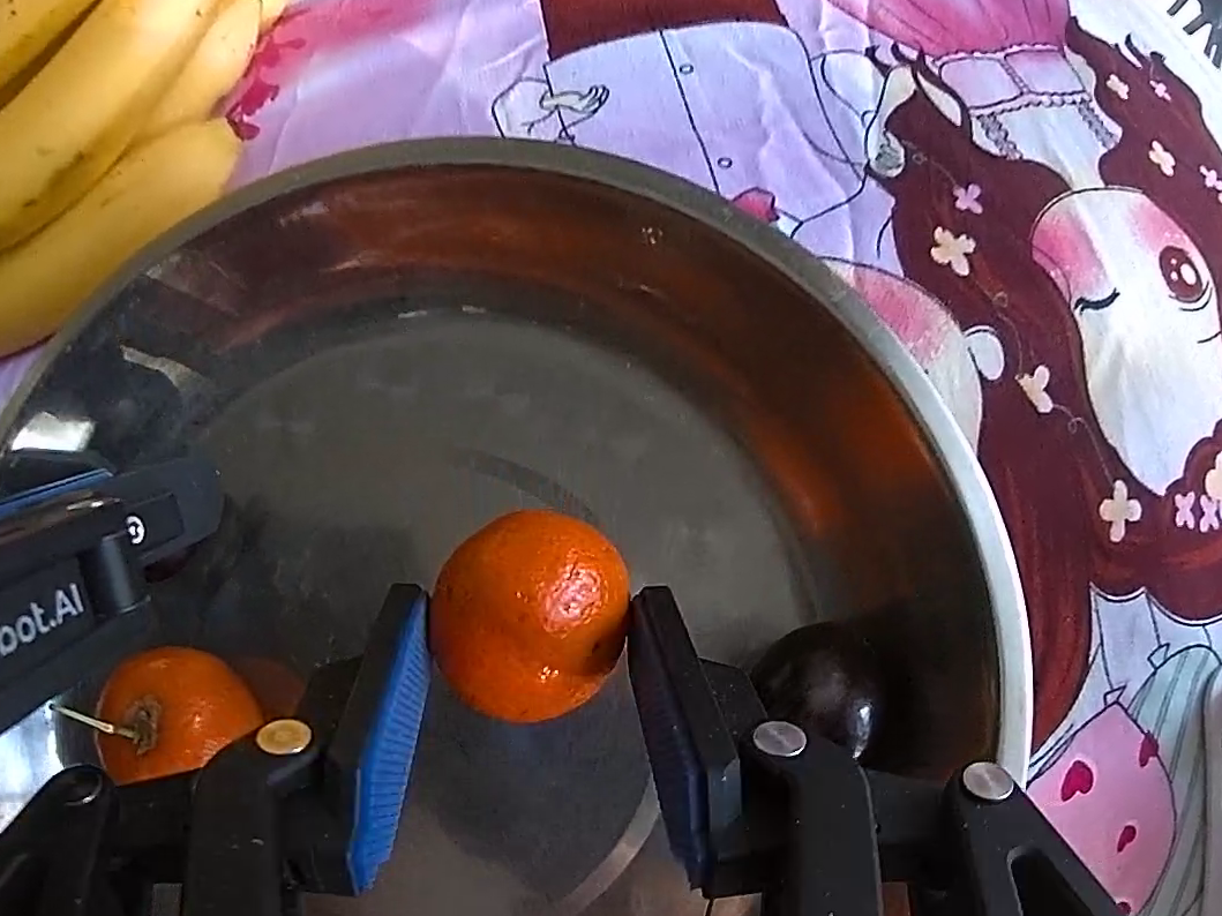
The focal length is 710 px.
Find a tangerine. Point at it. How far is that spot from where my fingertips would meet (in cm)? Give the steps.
Where the fingertips would meet: at (527, 613), depth ≈ 12.9 cm
Tangerine: at (533, 595), depth ≈ 10.8 cm
Ahead = object depth - fingertip depth = 10.8 - 12.9 = -2.1 cm
Right of the fingertips ≈ 0.1 cm
Down from the fingertips ≈ -0.9 cm
Straight-line distance = √(ahead² + right² + down²) = √((-2.1)² + 0.1² + (-0.9)²) = 2.3 cm
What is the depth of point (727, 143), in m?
0.17
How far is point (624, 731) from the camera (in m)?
0.13
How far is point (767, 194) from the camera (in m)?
0.16
